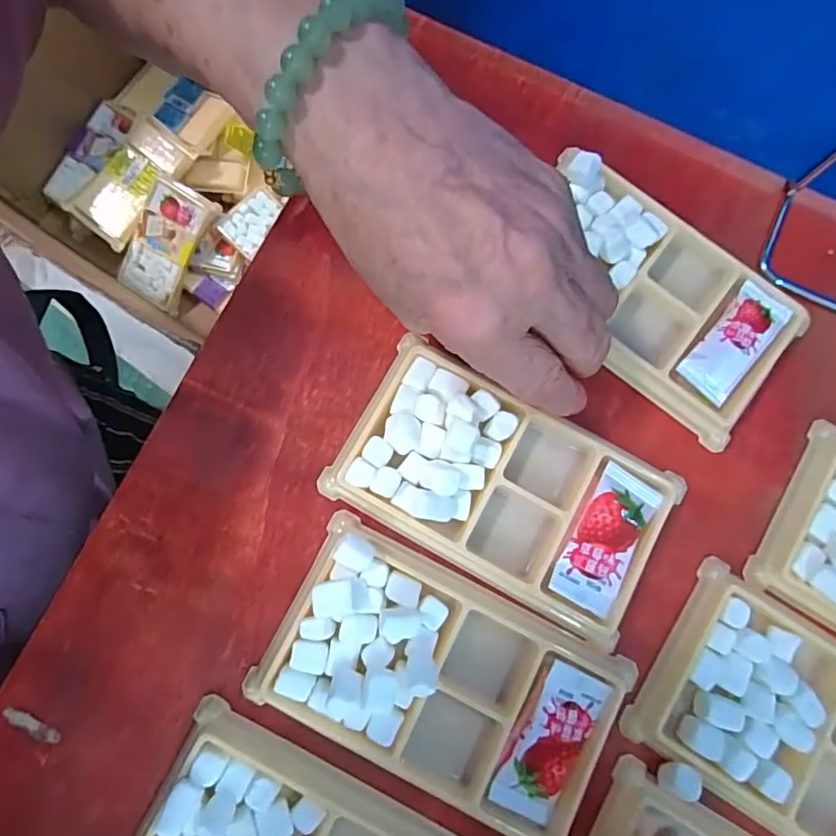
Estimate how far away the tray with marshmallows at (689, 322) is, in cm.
24.7
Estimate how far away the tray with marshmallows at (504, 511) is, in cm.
22.5
